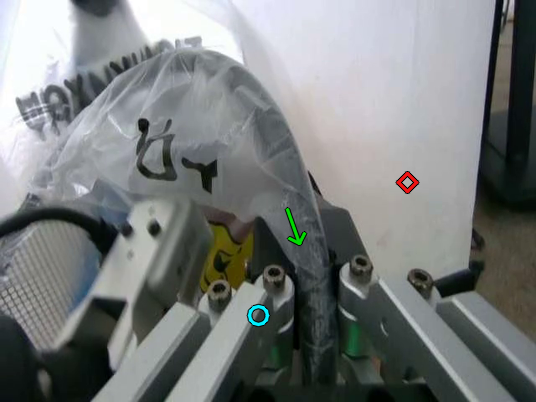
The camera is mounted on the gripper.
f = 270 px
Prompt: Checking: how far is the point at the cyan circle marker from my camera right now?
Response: 2.8 in

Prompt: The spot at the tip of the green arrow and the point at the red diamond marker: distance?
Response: 16.3 in

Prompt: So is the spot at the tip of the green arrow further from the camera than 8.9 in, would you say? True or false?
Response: False

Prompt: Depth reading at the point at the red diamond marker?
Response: 17.6 in

